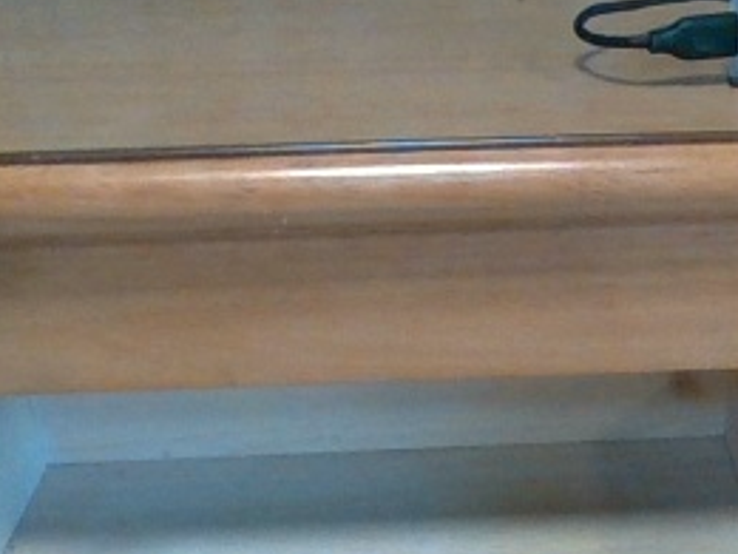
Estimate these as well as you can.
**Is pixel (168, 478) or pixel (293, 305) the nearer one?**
pixel (293, 305)

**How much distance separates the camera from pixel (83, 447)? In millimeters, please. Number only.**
561

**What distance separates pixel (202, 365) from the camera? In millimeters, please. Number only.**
414

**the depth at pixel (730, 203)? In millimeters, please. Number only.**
362

